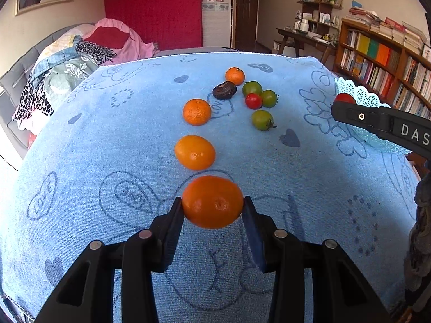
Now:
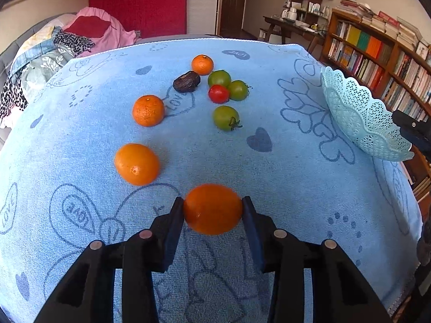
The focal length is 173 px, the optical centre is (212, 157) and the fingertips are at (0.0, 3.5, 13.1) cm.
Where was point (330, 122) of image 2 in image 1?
[344, 124]
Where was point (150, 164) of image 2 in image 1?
[208, 152]
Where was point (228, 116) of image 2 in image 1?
[265, 118]
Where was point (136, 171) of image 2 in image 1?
[197, 158]
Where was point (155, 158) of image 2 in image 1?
[212, 148]
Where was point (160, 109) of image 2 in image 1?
[208, 111]
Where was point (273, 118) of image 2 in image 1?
[298, 121]
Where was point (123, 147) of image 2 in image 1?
[183, 138]
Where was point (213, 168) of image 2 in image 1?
[257, 159]
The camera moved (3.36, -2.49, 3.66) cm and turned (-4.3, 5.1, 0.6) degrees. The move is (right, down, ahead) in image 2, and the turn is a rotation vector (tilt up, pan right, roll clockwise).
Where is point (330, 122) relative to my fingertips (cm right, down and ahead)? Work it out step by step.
In image 1: (344, 124)
Lens distortion: too large to triangulate
Depth ≈ 22.4 cm
Right of the camera ≈ 18.6 cm
Down from the camera ≈ -5.6 cm
From the fingertips = (right, down, depth) − fingertips = (18.6, -5.6, 22.4) − (0.0, 3.5, 13.1) = (18.6, -9.1, 9.3) cm
Between the fingers? no
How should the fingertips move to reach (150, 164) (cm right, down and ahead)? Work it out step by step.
In image 1: (208, 152)
Lens distortion: too large to triangulate
Depth ≈ 13.9 cm
Right of the camera ≈ -5.2 cm
Down from the camera ≈ 0.6 cm
From the fingertips = (right, down, depth) − fingertips = (-5.2, 0.6, 13.9) − (0.0, 3.5, 13.1) = (-5.2, -2.9, 0.8) cm
Between the fingers? no
